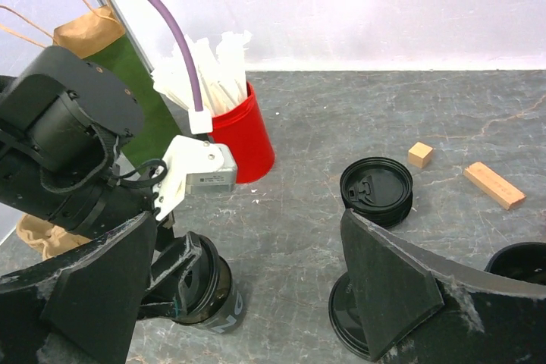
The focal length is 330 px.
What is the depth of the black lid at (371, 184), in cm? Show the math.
Physical span: about 9.7 cm
Edge pixels: (345, 170), (411, 206)
Span in pixels = sqrt((411 - 345)^2 + (206 - 170)^2) = 75 px
Depth = focal length * physical span / span in pixels = 330 * 9.7 / 75 = 42.7 cm
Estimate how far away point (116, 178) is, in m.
0.259
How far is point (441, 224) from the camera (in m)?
0.437
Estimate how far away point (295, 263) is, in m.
0.463
